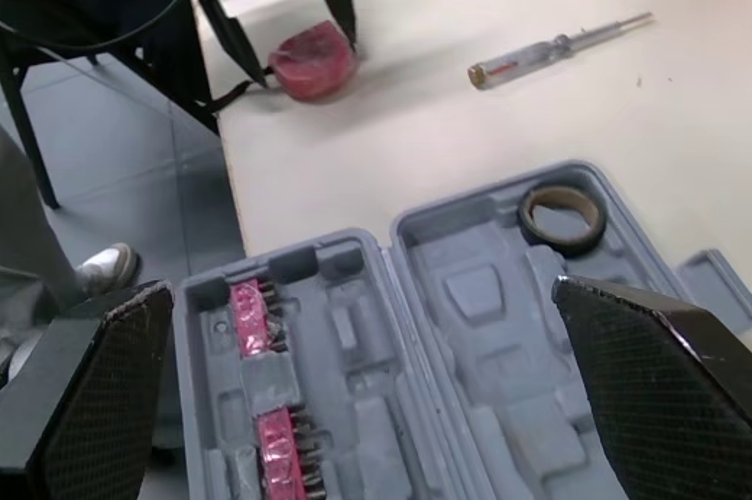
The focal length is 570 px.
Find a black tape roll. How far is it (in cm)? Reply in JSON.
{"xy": [566, 197], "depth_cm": 31.6}
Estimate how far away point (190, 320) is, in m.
0.32
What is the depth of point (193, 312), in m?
0.33
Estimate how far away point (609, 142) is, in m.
0.34
